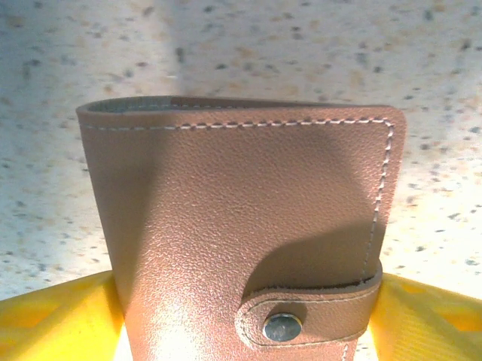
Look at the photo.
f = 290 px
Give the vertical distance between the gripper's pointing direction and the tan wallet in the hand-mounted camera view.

1.5 inches up

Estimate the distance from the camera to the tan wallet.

2.6 inches

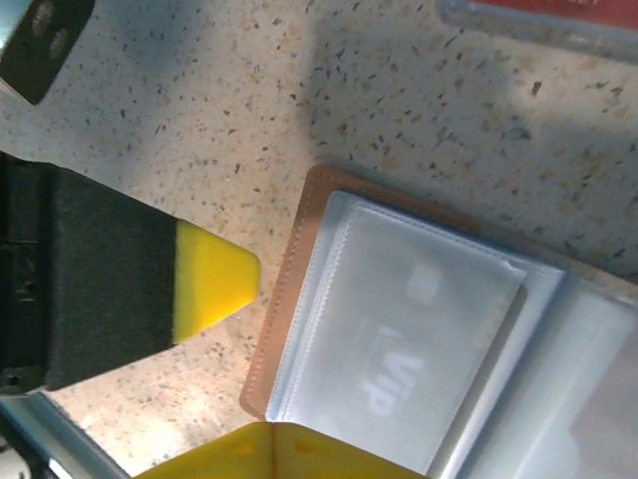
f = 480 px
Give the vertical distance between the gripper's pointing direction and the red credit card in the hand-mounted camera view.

3.2 inches up

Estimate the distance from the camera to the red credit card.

4.2 inches

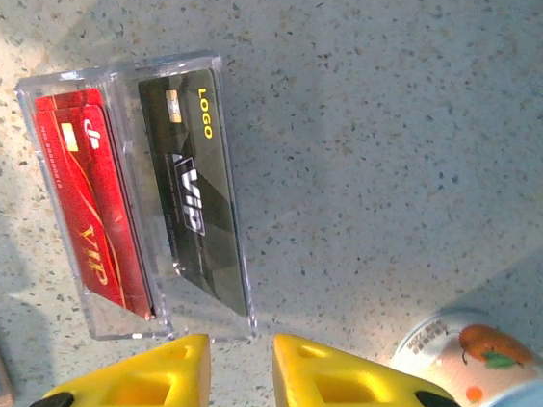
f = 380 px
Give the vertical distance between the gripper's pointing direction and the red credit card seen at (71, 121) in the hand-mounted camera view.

1.6 inches up

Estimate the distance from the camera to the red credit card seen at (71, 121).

5.5 inches

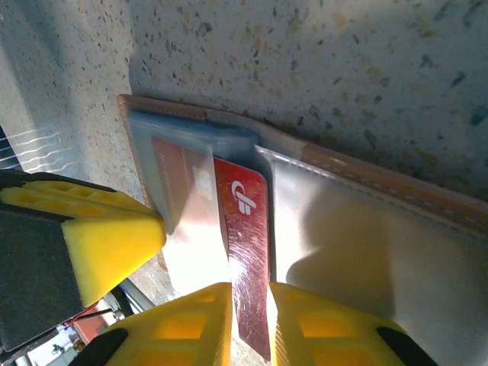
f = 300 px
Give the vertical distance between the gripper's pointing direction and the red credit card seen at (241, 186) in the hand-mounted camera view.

1.3 inches up

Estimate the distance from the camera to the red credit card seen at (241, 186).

3.4 inches

